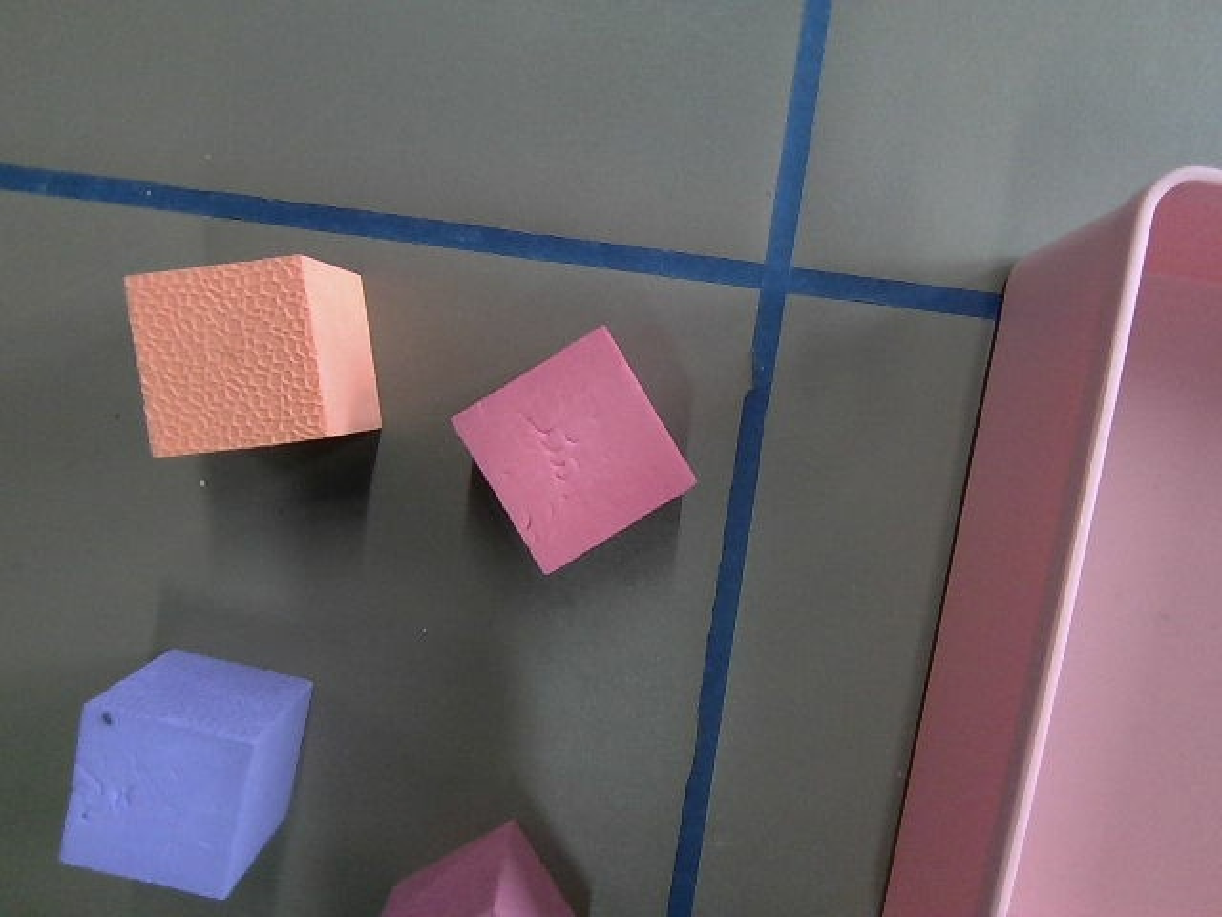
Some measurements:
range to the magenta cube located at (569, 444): 29.1 cm
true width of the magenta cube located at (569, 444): 5.9 cm
